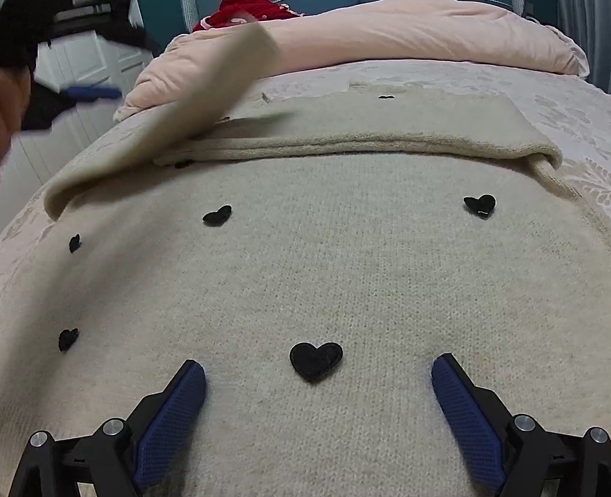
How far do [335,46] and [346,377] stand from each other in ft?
2.86

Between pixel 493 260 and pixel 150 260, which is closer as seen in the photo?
pixel 493 260

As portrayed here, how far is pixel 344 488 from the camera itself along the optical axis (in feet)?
0.22

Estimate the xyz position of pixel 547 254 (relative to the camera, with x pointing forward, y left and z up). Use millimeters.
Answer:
(117, -122, 1)

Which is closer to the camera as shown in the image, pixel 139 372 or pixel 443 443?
pixel 443 443

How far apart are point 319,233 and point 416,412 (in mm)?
103

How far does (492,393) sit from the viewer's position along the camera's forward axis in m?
0.07

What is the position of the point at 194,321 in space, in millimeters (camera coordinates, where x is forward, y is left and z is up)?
(130, 52, -32)

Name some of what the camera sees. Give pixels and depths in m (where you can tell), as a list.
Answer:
- rolled pink duvet (415, 32): 0.705 m
- beige knit sweater (366, 271): 0.134 m
- black heart (315, 362): 0.104 m
- red garment (244, 6)

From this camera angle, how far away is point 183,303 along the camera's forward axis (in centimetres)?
14.0

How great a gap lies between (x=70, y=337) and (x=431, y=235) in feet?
0.70

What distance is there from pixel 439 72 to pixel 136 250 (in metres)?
0.69

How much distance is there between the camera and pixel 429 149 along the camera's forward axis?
21.5 cm

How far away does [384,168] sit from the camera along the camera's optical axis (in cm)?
20.2

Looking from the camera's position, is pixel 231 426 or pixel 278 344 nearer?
pixel 231 426

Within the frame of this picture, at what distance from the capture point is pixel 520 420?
5.8cm

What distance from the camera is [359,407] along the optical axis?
88mm

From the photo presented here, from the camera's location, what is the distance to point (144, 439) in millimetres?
62
